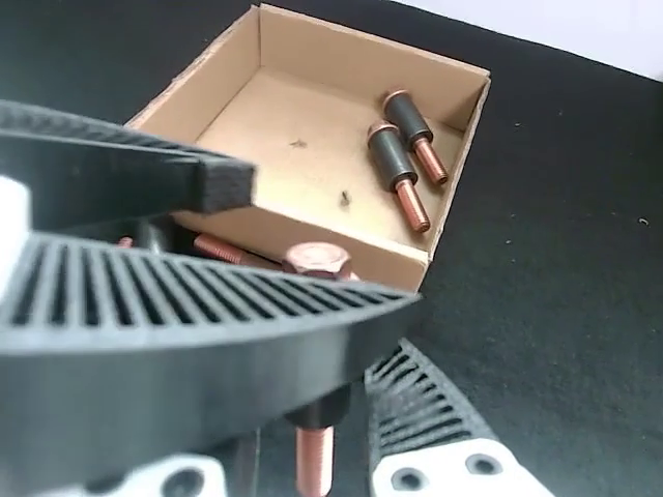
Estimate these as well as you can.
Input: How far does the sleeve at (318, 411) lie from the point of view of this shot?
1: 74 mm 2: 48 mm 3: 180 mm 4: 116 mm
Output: 4
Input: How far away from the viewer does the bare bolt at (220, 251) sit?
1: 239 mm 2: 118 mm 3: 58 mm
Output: 1
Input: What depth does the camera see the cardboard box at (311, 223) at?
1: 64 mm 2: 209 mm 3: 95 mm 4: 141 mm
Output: 2
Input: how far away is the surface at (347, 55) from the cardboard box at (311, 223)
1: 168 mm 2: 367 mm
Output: 1
